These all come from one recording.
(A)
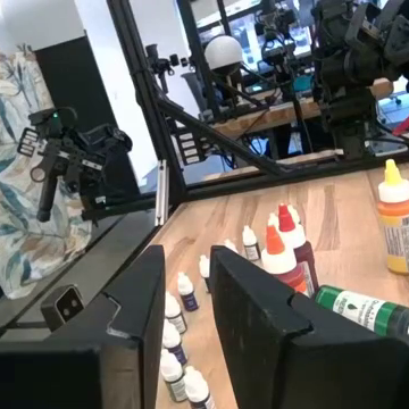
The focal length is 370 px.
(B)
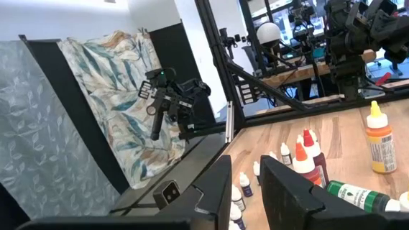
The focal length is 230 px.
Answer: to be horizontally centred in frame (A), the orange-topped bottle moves left.
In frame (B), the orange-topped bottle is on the right.
